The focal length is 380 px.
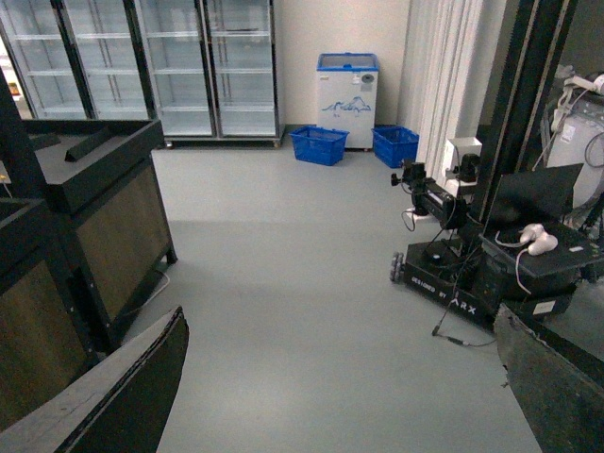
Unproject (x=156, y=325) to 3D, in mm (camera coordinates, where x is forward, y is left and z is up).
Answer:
(89, 35, -22)

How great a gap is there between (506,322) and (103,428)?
9.4 cm

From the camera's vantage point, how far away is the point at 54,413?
0.062 meters

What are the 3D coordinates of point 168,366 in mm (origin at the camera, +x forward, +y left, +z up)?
(90, 32, -33)

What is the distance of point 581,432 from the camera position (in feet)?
0.242

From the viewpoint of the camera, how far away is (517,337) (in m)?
0.090

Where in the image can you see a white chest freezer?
[345,91]

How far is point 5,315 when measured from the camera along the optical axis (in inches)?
33.45

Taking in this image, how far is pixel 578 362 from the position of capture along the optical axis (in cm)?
7.5

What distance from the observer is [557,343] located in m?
0.082

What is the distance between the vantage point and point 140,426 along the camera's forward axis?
0.266 ft

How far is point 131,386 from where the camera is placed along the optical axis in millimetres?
76
